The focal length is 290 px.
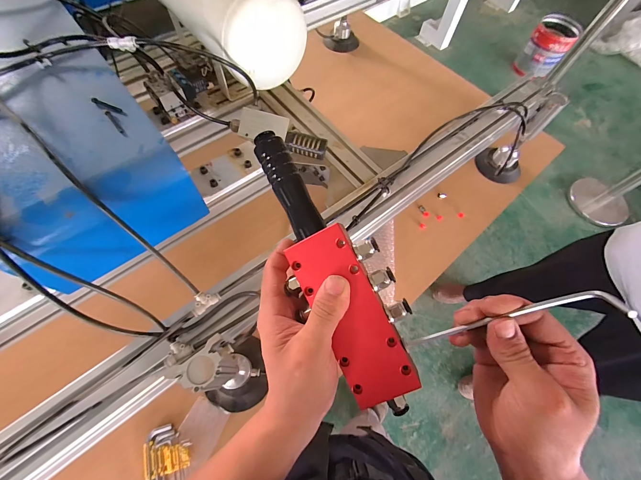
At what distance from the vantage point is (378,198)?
551 mm

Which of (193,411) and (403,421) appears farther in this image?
(403,421)

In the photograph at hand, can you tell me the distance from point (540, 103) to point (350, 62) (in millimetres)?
642

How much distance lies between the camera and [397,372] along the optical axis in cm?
20.4

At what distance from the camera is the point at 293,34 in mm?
509

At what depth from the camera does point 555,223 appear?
5.267 ft

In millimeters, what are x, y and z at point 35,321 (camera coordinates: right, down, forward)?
(-460, 132, 461)

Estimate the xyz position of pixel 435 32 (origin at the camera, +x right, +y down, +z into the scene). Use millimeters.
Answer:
(808, -1463, 2013)

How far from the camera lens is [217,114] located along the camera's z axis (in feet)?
2.07

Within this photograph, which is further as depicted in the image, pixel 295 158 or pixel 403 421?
pixel 403 421

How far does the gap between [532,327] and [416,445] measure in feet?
4.01

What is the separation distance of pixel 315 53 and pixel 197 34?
585mm

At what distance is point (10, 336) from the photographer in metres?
0.45

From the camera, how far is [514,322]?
19.2 cm

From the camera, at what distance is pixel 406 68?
1.10 metres

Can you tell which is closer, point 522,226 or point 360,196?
point 360,196

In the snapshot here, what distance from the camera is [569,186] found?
179.2cm

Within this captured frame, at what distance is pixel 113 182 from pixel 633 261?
0.99 m

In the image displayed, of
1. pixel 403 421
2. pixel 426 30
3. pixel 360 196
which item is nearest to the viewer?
pixel 360 196

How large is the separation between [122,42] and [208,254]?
438 millimetres

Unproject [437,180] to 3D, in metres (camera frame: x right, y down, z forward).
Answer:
(0.250, -0.126, 0.609)

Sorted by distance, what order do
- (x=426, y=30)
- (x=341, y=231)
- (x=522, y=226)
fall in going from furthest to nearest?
(x=426, y=30) > (x=522, y=226) > (x=341, y=231)

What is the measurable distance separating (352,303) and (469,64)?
2451 millimetres
